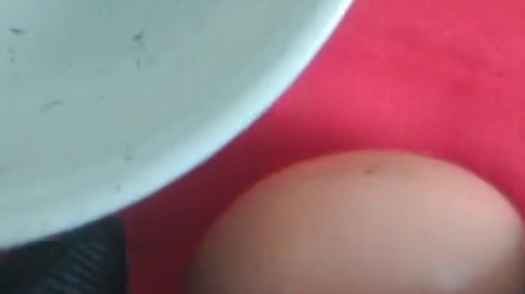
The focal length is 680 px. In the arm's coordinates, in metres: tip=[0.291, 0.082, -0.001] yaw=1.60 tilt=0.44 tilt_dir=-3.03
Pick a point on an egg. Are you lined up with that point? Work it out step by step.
Egg: pixel (361, 286)
Going straight down, the gripper lands at: (339, 251)
Gap right in the image: about 0.003 m
Gap up in the image: about 0.000 m
Image right, in the arm's axes = (cos(yaw), sin(yaw)) = (cos(1.60), sin(1.60)) = (-0.029, 1.000)
Image up, in the arm's axes = (-sin(yaw), cos(yaw)) = (-1.000, -0.029)
Move = gap right * image right + gap up * image up = 0.003 * (-0.029, 1.000) + 0.000 * (-1.000, -0.029) = (0.000, 0.003) m
Target = tip + move = (0.291, 0.082) + (0.000, 0.003) = (0.291, 0.085) m
Length of the move = sqrt(0.000^2 + 0.003^2) = 0.003 m
Lined up (within 0.02 m)? 0.003 < 0.02, so yes
